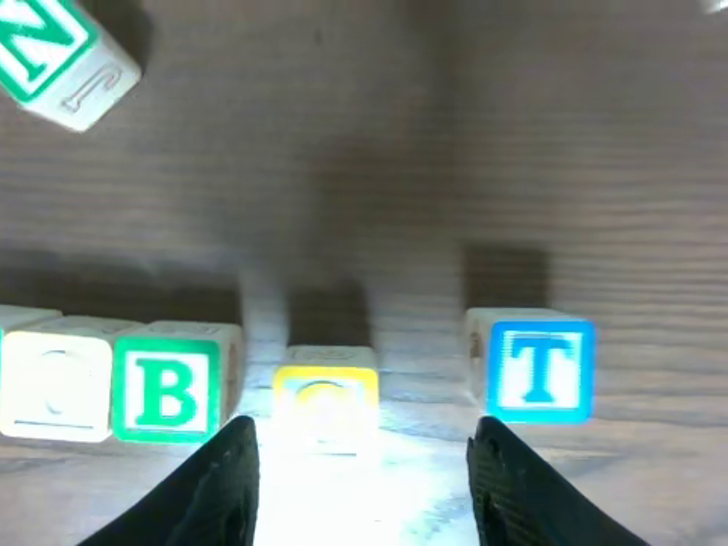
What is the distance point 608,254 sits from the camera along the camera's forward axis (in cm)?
17.2

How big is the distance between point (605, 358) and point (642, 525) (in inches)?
2.49

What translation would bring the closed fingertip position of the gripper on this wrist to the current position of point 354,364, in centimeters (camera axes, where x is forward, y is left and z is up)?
(4.8, 0.1, 0.7)

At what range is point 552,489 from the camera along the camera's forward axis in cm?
6.6

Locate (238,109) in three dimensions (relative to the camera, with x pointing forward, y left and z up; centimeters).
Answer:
(16.4, 4.2, 5.4)

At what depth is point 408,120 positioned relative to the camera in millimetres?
167

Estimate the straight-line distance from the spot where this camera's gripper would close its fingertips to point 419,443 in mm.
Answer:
84

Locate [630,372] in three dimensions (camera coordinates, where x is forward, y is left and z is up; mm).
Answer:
(174, -94, -35)

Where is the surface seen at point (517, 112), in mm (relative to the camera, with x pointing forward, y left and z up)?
(168, -53, 55)

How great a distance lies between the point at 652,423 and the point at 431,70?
14.7 centimetres

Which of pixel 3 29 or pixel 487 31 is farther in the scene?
pixel 487 31

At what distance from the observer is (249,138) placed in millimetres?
165

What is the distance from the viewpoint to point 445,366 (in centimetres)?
17.1

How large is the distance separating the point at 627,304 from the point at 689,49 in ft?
0.298

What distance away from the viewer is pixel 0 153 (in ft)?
0.528

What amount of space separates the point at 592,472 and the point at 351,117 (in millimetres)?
151

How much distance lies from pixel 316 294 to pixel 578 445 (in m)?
0.107

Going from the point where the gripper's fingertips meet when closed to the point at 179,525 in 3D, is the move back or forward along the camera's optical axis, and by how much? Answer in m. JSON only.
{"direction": "back", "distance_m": 0.037}

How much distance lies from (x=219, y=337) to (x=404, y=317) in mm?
62

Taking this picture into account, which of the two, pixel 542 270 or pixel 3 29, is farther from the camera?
pixel 542 270

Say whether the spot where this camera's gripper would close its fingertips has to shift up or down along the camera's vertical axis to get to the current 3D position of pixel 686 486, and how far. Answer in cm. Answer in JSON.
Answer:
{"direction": "down", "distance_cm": 4.3}

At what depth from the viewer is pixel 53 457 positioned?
0.546 ft

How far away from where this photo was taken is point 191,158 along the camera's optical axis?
16.4 cm

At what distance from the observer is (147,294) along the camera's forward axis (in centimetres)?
16.5

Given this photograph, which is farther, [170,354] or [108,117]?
[108,117]
